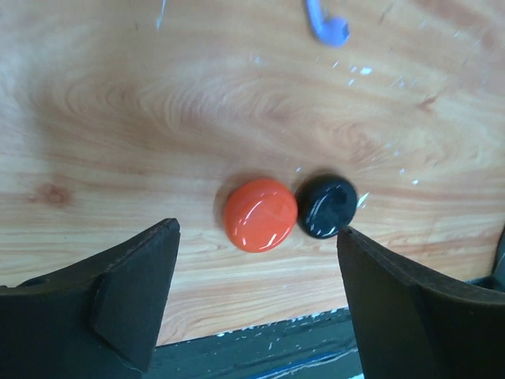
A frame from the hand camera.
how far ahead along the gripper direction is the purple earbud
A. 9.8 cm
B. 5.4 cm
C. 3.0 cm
A
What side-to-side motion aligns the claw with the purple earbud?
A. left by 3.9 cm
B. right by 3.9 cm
B
